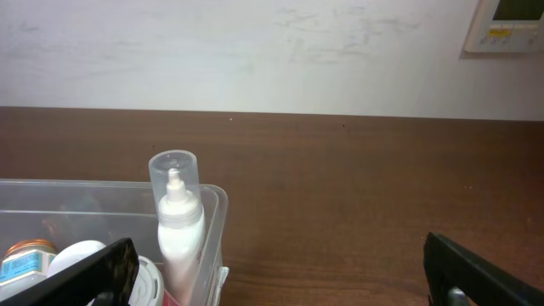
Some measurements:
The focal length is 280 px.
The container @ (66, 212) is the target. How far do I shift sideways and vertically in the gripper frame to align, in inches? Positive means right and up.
[-7.4, -3.3]
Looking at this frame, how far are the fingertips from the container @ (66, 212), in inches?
9.7
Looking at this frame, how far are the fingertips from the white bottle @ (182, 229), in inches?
4.3
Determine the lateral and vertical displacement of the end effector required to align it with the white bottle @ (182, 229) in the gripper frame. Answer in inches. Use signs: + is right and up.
[-2.3, -2.1]
